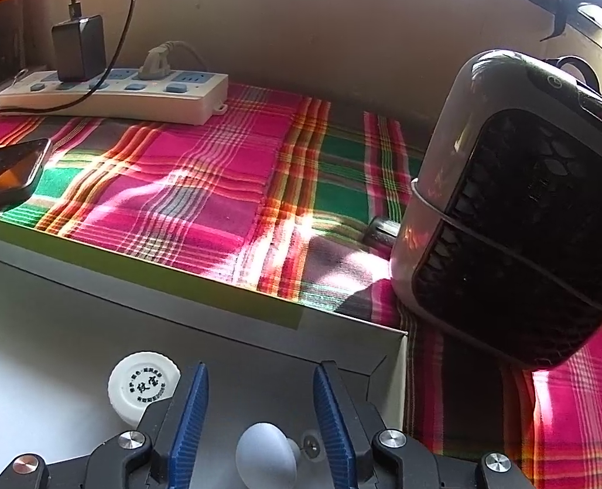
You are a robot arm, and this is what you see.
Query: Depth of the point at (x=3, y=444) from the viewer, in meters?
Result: 0.087 meters
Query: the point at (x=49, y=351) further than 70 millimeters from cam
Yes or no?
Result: Yes
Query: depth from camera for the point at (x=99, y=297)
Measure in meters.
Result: 0.143 meters
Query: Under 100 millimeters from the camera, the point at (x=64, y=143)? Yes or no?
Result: No
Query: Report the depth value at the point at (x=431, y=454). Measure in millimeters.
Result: 70 millimeters
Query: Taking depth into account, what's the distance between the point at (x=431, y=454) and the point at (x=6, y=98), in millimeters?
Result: 443 millimeters
